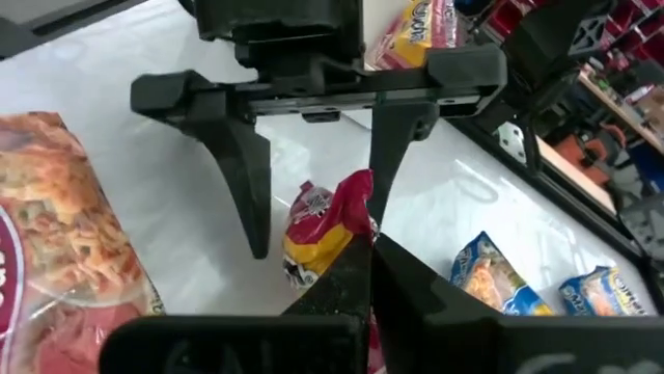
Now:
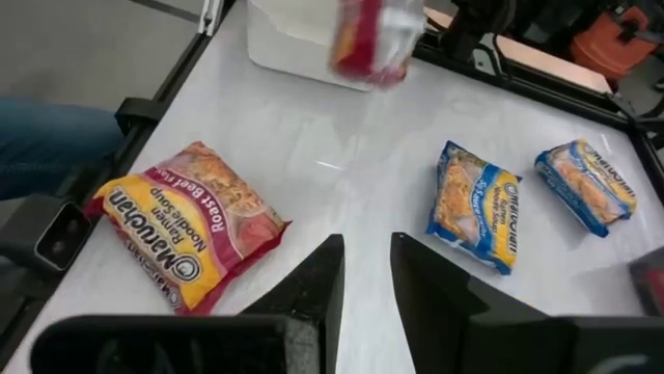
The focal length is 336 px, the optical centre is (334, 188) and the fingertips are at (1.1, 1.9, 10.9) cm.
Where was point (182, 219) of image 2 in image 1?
out of view
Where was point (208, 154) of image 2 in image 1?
[62, 144]
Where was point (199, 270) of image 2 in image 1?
out of view
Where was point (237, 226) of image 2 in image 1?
[37, 333]
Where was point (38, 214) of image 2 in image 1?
out of view
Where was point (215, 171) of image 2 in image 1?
[53, 185]
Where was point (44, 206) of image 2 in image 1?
out of view
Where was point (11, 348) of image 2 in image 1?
out of view
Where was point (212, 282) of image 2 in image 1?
out of view
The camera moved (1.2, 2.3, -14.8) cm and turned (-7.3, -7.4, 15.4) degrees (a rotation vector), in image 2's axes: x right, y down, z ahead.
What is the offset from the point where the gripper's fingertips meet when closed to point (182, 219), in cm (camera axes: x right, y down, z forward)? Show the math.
Same point in image 1: out of view, so can't triangulate
Depth ≈ 26.1 cm
Right of the camera = (x − centre x) × depth ÷ focal length = (182 − 334) × 26.1 ÷ 336 = -11.8 cm
Down from the camera = (y − centre y) × depth ÷ focal length = (219 − 188) × 26.1 ÷ 336 = 2.4 cm
Offset = (right, down, depth) − fingertips = (-11.8, 2.4, 26.1) − (1.1, 1.9, 10.9) = (-12.9, 0.5, 15.2) cm
Is that point where the fingertips would close? no
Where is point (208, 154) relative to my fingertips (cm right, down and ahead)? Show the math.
Same point in image 1: (62, 144)
Lens distortion: small
Corrected for the turn = (62, 144) rotated by (7.3, 7.4, -15.4) degrees = (118, 169)
Shift in x = 118 − 208 = -90 px
Pixels from centre = 118 − 334 = -216 px
Depth = (focal length × move right − pixels from centre × move ahead) ÷ shift = (336 × 1.2 − (-216) × (-14.8)) ÷ (-90) = (403.2 − 3196.8) ÷ (-90) = -2793.6 ÷ (-90) = 31.0 cm
Right of the camera = (x − centre x) × depth ÷ focal length = (208 − 334) × 31.0 ÷ 336 = -11.6 cm
Down from the camera = (y − centre y) × depth ÷ focal length = (154 − 188) × 31.0 ÷ 336 = -3.1 cm
Offset = (right, down, depth) − fingertips = (-11.6, -3.1, 31.0) − (1.1, 1.9, 10.9) = (-12.7, -5.0, 20.1) cm
Is that point where the fingertips would close? no
